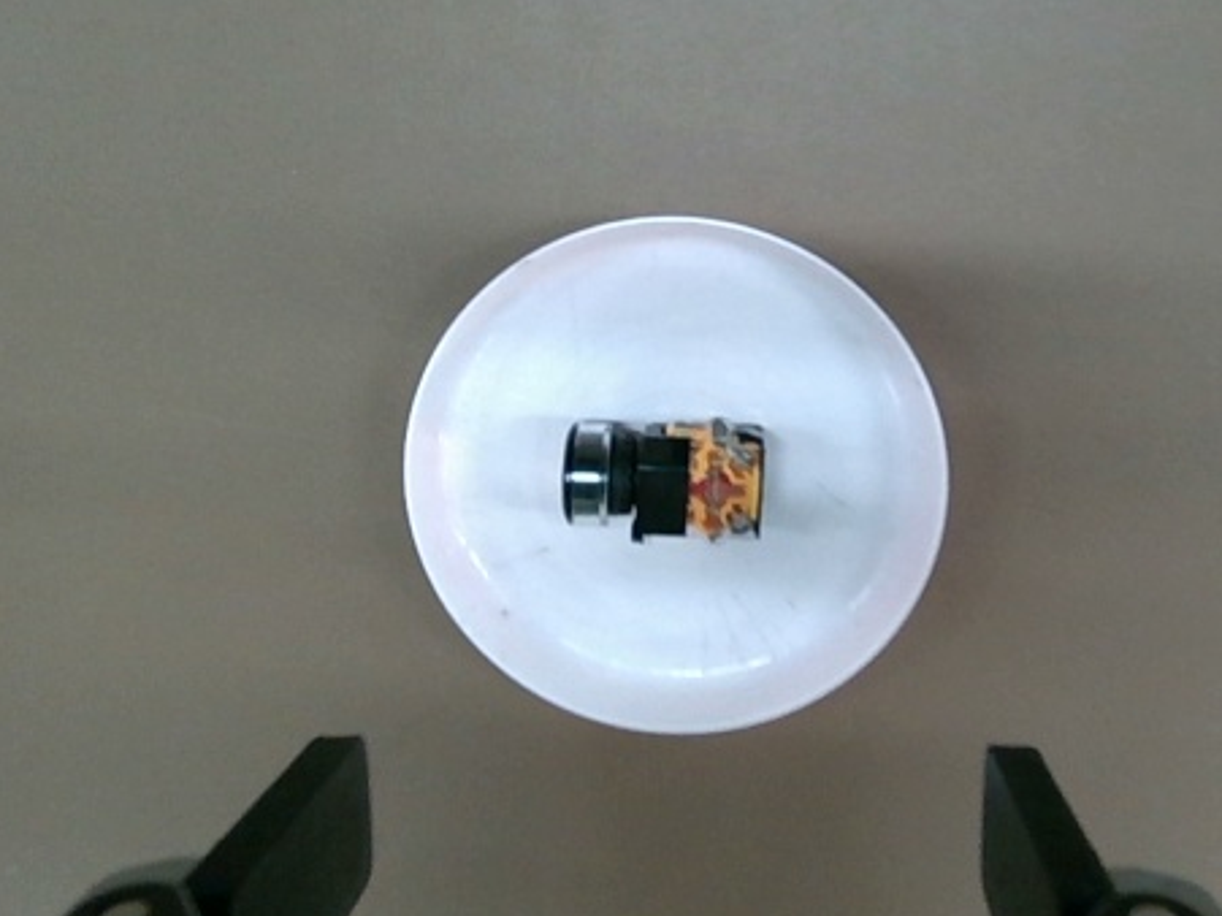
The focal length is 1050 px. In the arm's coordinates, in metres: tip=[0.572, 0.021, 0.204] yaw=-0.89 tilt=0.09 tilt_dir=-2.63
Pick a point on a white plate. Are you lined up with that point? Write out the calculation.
White plate: pixel (648, 318)
Going straight down, the gripper lands at: (724, 454)
Gap right in the image ≈ -0.026 m
Gap up in the image ≈ 0.041 m
Image right, in the arm's axes = (cos(yaw), sin(yaw)) = (cos(-0.89), sin(-0.89)) = (0.629, -0.777)
Image up, in the arm's axes = (-sin(yaw), cos(yaw)) = (0.777, 0.629)
Move = gap right * image right + gap up * image up = -0.026 * (0.629, -0.777) + 0.041 * (0.777, 0.629) = (0.016, 0.046) m
Goal = tip + move = (0.572, 0.021) + (0.016, 0.046) = (0.588, 0.067) m
Distance to move = sqrt(0.016^2 + 0.046^2) = 0.049 m
Lined up (within 0.02 m)? 0.049 >= 0.02, so no
